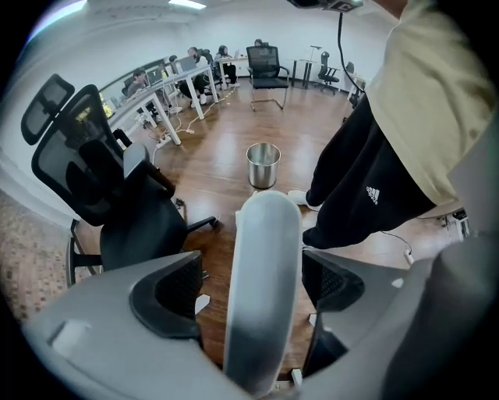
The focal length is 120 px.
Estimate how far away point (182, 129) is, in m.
1.54
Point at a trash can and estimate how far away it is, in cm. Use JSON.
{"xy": [263, 156], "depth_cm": 93.8}
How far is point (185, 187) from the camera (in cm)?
102.7
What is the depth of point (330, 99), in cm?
202.2
